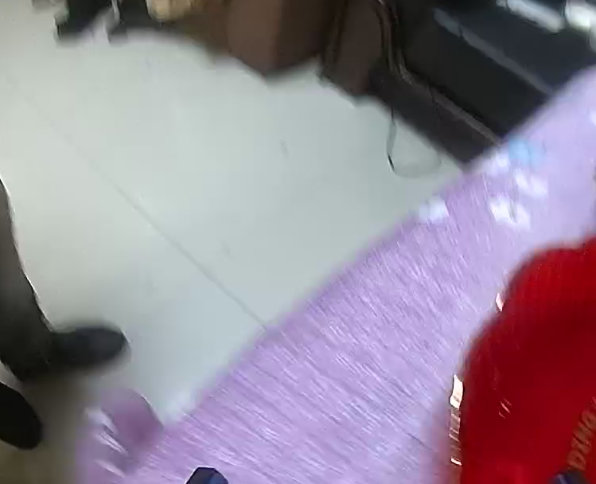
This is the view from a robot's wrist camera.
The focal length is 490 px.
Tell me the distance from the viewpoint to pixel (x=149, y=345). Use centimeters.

96.3 centimeters.

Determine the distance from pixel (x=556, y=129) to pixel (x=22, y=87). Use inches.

63.2 inches.

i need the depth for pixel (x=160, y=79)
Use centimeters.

139.9 centimeters.

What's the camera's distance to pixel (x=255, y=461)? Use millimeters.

139 millimeters.

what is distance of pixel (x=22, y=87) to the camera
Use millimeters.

1373 millimeters.

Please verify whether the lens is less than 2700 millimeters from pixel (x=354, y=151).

Yep.

